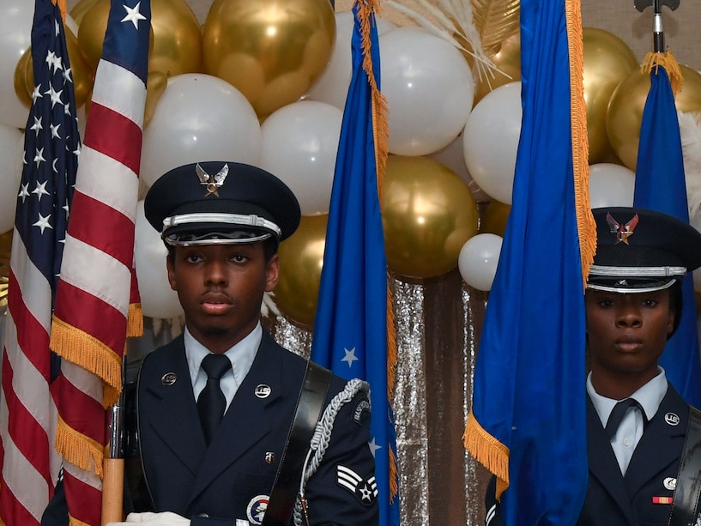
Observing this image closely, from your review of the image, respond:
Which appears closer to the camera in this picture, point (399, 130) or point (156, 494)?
point (156, 494)

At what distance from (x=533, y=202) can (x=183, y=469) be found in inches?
29.9

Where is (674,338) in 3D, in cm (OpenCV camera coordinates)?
(74, 17, 342)

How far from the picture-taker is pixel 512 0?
12.7ft

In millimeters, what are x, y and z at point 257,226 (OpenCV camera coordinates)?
(-158, -62, 2608)

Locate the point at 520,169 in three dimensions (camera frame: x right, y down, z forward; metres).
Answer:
(0.30, -0.16, 2.68)

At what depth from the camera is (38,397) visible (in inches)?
134

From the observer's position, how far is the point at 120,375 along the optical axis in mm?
2692

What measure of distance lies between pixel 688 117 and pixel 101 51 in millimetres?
1411

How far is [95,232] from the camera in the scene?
9.17ft

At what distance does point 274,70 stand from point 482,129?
0.53 metres

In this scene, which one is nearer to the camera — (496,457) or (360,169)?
(496,457)

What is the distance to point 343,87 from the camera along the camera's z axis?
3.88 meters

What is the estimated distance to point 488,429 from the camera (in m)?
2.58

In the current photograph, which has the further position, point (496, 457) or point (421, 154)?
point (421, 154)

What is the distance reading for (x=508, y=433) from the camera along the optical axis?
2579mm

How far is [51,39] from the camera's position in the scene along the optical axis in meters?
3.45

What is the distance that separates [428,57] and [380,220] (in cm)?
51

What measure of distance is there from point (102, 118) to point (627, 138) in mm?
1394

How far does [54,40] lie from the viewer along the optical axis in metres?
3.45

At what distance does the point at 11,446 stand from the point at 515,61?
1575 mm
